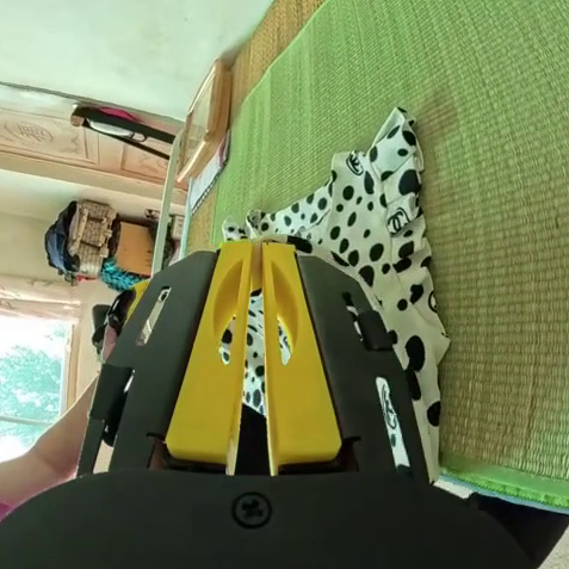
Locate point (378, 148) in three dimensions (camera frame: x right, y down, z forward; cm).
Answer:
(11.3, -15.6, 36.3)

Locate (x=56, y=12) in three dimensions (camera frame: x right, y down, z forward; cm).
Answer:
(-72.1, -87.4, 67.6)

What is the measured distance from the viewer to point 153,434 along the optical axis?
0.06m

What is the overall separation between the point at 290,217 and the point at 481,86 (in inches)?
14.15

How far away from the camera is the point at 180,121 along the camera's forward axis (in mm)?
1367

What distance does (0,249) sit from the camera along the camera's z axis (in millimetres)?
2429

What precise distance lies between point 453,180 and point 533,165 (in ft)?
0.28

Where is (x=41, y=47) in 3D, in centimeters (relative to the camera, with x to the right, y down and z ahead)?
(-88.7, -87.0, 81.2)

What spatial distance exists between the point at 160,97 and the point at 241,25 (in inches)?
21.13

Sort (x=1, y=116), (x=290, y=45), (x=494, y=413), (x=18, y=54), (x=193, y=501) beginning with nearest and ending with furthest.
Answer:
(x=193, y=501), (x=494, y=413), (x=290, y=45), (x=18, y=54), (x=1, y=116)

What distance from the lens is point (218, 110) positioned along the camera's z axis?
938 mm

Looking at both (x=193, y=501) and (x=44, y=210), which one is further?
(x=44, y=210)

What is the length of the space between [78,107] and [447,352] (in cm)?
165.7

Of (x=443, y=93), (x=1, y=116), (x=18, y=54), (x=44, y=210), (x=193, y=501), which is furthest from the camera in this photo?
(x=44, y=210)

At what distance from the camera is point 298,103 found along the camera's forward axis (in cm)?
59.1

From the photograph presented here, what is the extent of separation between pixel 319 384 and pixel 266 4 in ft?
3.59

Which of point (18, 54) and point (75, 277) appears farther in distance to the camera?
point (75, 277)

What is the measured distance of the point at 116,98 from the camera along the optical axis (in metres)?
1.19

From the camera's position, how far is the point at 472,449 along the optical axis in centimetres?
24.8

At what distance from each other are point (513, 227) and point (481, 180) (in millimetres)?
57

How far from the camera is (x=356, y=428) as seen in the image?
6.7cm

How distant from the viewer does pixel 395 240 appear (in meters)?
0.34

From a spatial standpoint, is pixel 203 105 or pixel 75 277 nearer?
pixel 203 105
